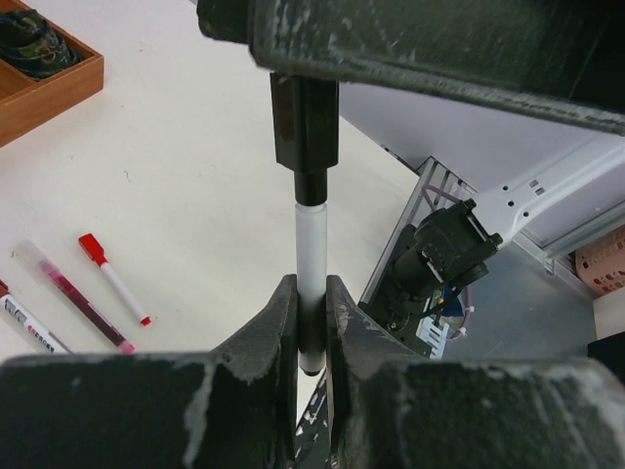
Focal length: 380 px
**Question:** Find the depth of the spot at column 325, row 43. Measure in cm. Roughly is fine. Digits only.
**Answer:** 6

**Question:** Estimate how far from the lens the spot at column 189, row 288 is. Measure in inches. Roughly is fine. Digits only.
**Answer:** 15

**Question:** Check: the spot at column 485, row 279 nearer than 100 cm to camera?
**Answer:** yes

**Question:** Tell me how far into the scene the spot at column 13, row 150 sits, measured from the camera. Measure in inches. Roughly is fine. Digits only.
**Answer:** 15

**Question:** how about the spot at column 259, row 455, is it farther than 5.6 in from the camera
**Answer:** no

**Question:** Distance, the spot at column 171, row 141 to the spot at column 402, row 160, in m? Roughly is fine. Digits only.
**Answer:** 0.45

